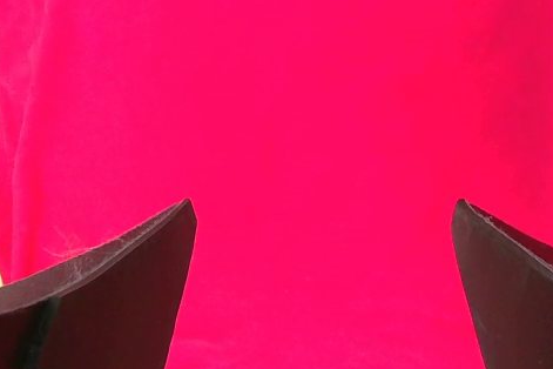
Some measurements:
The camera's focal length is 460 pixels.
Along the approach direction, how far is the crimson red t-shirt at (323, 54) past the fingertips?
About 16.2 centimetres
